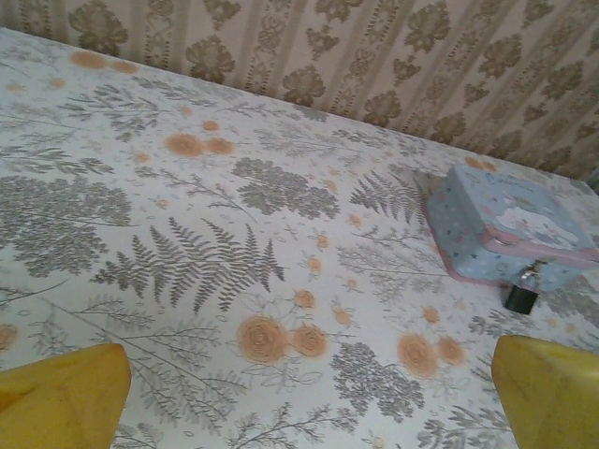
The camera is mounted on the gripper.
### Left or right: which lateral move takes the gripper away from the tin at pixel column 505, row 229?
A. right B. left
B

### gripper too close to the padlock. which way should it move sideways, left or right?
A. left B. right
A

